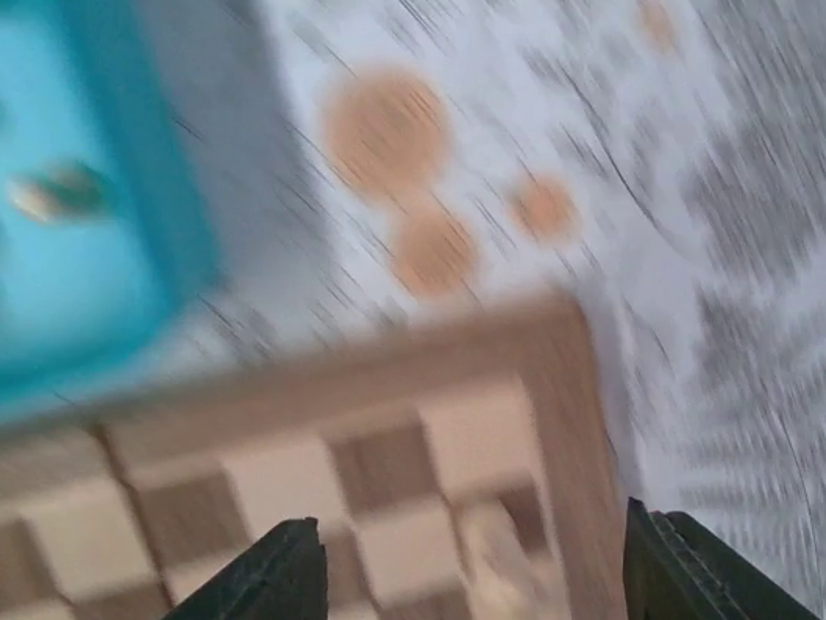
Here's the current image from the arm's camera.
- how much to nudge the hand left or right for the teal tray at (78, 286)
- left: 12.5 centimetres
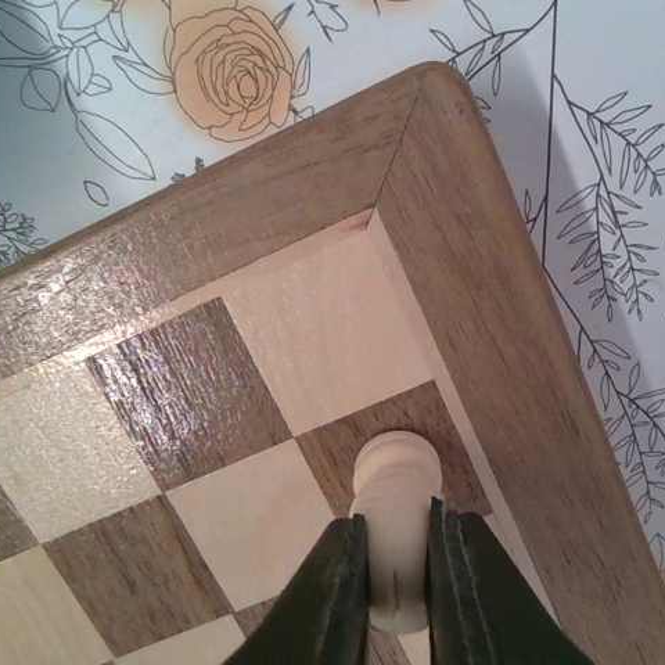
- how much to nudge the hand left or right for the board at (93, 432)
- left: 6.2 centimetres
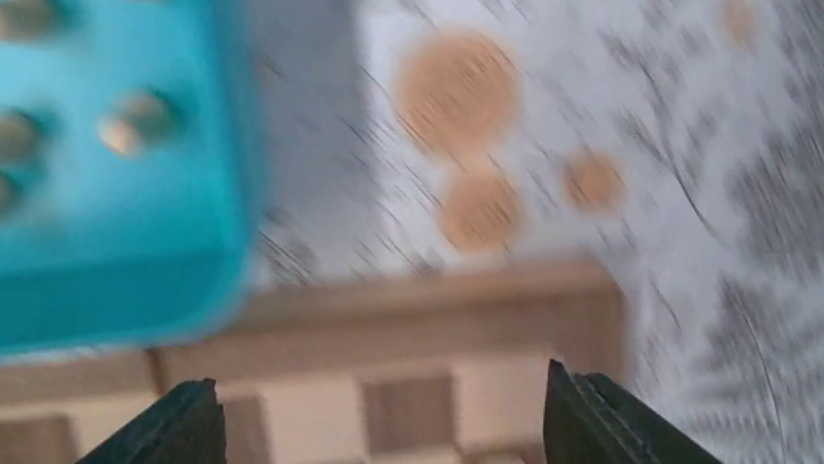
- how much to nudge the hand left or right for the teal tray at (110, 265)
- left: 9.3 centimetres
